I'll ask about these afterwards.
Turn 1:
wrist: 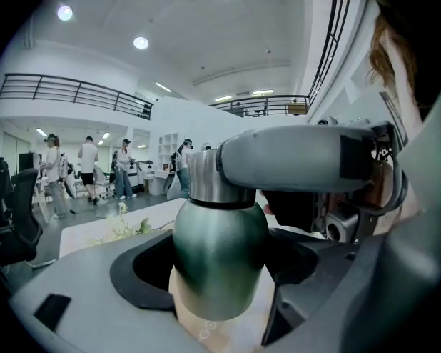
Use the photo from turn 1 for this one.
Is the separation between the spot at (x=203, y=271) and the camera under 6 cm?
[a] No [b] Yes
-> [a] No
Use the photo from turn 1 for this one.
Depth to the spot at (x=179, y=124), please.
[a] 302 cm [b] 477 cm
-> [a] 302 cm
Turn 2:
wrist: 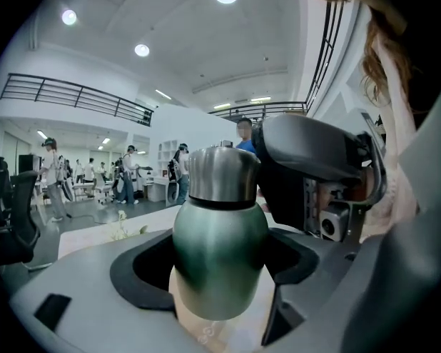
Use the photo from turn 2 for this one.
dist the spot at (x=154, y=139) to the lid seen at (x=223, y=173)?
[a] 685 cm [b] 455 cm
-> [b] 455 cm
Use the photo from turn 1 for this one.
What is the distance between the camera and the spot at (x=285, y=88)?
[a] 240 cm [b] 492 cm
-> [b] 492 cm
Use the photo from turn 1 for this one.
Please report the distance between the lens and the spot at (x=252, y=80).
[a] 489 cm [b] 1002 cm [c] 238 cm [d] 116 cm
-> [a] 489 cm
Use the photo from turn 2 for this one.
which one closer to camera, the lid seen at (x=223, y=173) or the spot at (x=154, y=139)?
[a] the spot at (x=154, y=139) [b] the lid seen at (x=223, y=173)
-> [b] the lid seen at (x=223, y=173)
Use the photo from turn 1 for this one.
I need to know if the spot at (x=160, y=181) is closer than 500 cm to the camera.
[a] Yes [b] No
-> [a] Yes
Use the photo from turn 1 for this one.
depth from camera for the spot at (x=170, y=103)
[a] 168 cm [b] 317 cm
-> [b] 317 cm
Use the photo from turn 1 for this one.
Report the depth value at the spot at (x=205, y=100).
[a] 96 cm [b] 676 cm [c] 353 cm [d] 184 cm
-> [b] 676 cm
